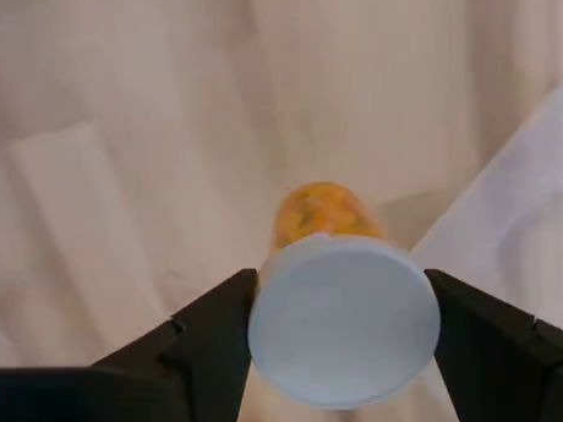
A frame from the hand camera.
1. Find the distance between the spot at <196, 43> and the orange bottle located at <338, 308>. Answer in meters.
about 0.164 metres
2. From where this photo was taken, how far away is the orange bottle located at <338, 308> (meters)?
about 0.094 metres
3. Distance of the spot at <100, 382> from the lens (meters)?
about 0.038 metres
4. Give an estimate of the distance between the spot at <100, 382> and the spot at <465, 136>. Answer in meters.
about 0.240 metres
5. Quick check: how far is the spot at <537, 174> from the spot at <447, 382> (meters)?
about 0.209 metres
6. If you measured straight from the spot at <269, 270> to the spot at <21, 126> with a ruler, what would you get (meters)?
about 0.179 metres
